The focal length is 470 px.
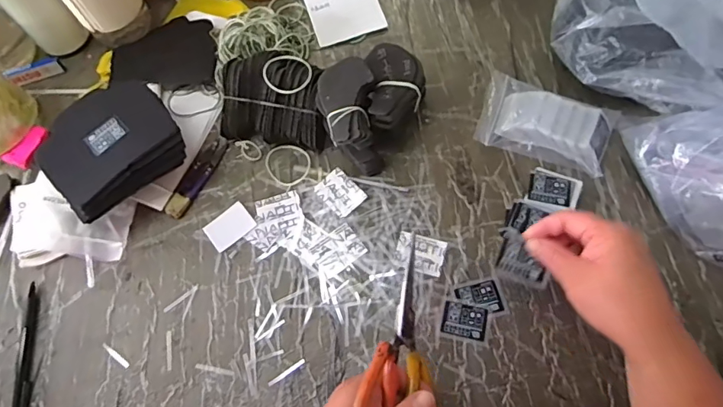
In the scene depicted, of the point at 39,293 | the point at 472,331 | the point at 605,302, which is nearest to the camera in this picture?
the point at 605,302

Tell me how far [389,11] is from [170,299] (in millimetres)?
430

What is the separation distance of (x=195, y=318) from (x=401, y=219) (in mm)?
228

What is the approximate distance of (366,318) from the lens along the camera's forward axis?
0.447 m

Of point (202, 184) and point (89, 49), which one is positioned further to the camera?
point (89, 49)

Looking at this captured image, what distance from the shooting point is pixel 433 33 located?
22.74 inches

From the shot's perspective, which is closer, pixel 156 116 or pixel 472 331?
pixel 472 331

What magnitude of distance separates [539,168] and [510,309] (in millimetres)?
150

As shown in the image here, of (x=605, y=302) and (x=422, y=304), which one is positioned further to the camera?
(x=422, y=304)

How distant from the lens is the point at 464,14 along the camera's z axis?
23.04 inches

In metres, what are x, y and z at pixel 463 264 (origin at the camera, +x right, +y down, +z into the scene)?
(0.100, 0.060, 0.460)

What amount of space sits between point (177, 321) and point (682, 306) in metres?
0.477

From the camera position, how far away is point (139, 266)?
1.587 ft

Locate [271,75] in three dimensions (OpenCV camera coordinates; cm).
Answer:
(-9.5, -13.6, 49.4)

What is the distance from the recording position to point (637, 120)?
0.504 meters

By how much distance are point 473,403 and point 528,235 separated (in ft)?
0.511

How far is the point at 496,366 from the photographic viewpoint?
420mm

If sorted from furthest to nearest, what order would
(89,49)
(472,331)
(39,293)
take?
1. (89,49)
2. (39,293)
3. (472,331)

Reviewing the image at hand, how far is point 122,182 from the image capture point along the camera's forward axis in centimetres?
46.2

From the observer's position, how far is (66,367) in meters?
0.449

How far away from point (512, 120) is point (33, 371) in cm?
54.3

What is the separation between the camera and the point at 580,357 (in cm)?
41.8

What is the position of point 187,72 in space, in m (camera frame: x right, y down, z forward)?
(-0.207, -0.156, 0.555)
